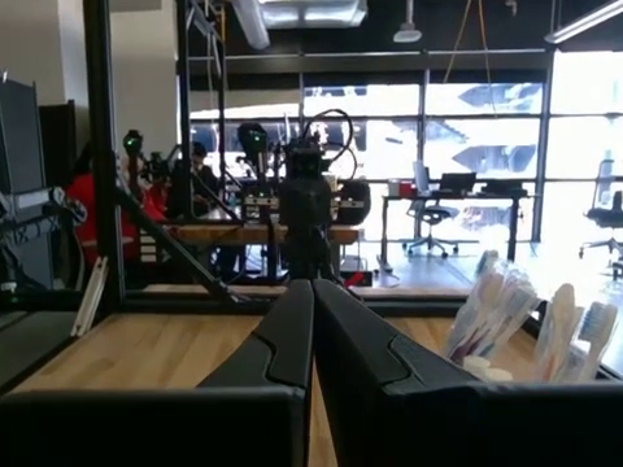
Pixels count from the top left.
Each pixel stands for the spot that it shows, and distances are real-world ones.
Input: Kindly provide the distance between the spot at (x=182, y=186) and the spot at (x=470, y=226). Reply in plain English.
Output: Straight line: 3.1 m.
Input: Is the spot at (x=52, y=343) or the spot at (x=470, y=226) the nearer one? Reply in plain English.
Output: The closer one is the spot at (x=52, y=343).
Input: Camera-to-spot at (x=182, y=186) range? Reply in plain English.
Output: Roughly 2.0 m from the viewpoint.
Input: Estimate the extra distance from the camera to the spot at (x=540, y=90) compared with the spot at (x=606, y=313). Reply in plain English.
Output: Depth difference is 4.0 m.
Input: Camera-to-spot at (x=614, y=119) range? Reply in plain English.
Output: 4.2 m or so.
